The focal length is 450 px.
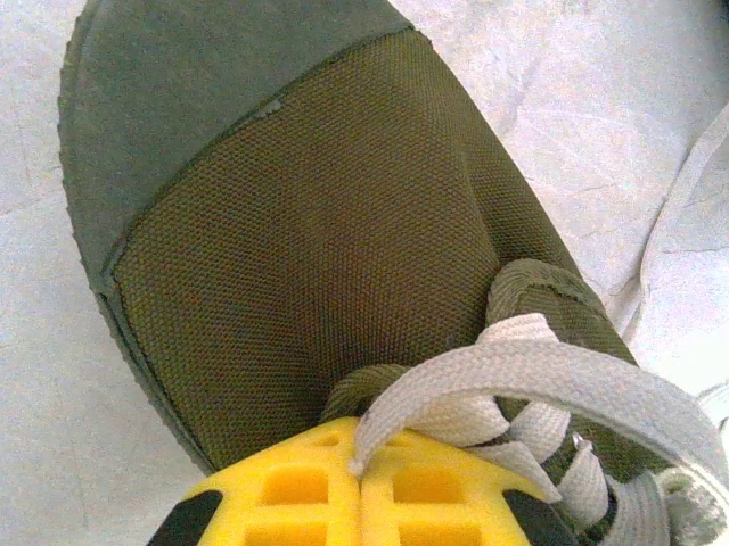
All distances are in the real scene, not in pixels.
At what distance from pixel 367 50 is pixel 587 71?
131 mm

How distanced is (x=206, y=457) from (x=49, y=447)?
0.045m

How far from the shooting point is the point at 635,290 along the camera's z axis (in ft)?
0.601

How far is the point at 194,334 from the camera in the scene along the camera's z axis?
7.9 cm

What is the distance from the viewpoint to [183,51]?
78 millimetres

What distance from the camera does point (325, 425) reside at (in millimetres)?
84

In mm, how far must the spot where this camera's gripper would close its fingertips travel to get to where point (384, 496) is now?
31

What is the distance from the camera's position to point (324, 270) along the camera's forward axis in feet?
0.285

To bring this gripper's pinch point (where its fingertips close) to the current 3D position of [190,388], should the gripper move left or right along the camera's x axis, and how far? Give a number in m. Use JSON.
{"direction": "left", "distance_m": 0.031}

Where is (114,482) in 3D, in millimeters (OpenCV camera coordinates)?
(-57, 49, 104)

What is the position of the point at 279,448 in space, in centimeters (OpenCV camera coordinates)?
(-1.4, 3.0, 7.7)

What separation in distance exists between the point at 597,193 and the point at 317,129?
5.41 inches

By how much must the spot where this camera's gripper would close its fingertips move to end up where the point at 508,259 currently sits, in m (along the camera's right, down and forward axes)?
(0.032, -0.038, 0.005)

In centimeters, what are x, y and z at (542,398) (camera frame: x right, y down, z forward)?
(2.3, 1.6, 5.6)

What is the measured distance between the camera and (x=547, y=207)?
0.542ft

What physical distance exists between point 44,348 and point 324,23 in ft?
0.305

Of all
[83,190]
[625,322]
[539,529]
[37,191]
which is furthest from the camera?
[625,322]

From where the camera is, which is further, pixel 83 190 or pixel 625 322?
pixel 625 322

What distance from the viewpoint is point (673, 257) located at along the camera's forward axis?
195 mm

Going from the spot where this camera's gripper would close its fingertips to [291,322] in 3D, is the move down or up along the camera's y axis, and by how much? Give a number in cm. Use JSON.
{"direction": "up", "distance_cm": 2.6}

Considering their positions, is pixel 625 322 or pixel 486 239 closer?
pixel 486 239

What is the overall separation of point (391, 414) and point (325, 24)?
0.074 meters

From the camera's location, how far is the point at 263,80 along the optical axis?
3.24 inches

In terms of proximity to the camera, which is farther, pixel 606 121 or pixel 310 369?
pixel 606 121

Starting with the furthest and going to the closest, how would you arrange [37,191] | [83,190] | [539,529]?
[37,191] > [83,190] > [539,529]

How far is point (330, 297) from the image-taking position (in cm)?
8.7

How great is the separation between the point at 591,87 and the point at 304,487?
18.5 cm
